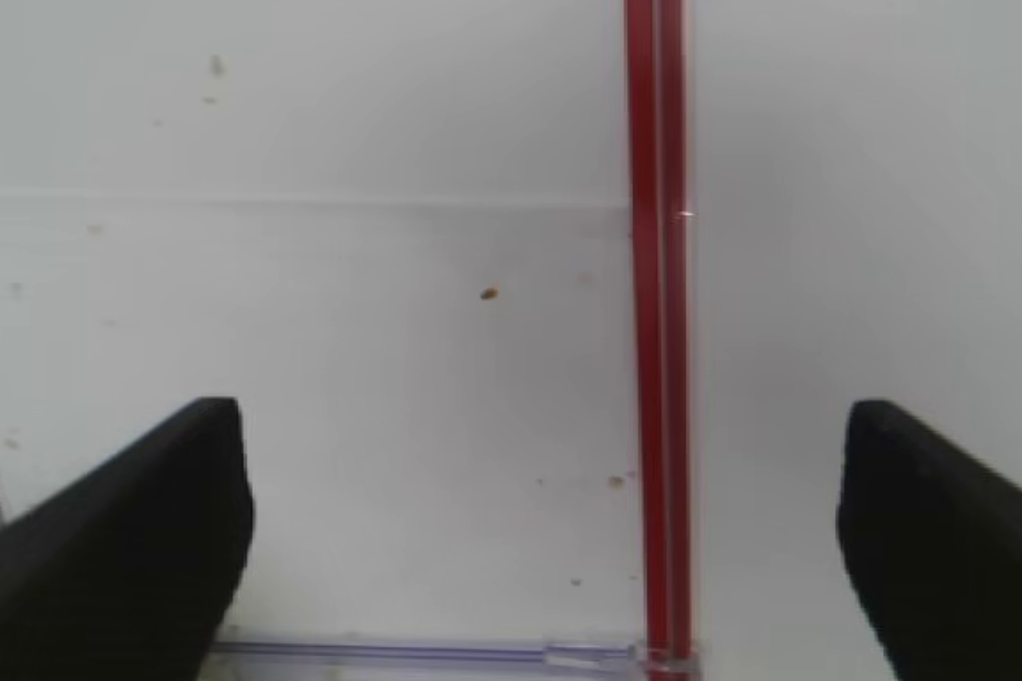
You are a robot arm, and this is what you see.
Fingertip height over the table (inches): 2.4
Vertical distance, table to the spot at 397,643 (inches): 0.0
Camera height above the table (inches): 6.4
